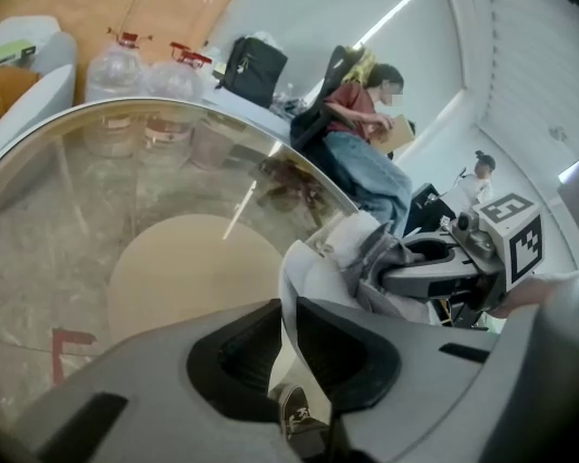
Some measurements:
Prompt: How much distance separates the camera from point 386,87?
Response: 82.9 centimetres

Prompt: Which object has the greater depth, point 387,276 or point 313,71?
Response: point 313,71

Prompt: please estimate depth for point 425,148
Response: 189.2 centimetres

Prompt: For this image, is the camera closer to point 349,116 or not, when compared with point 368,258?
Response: no

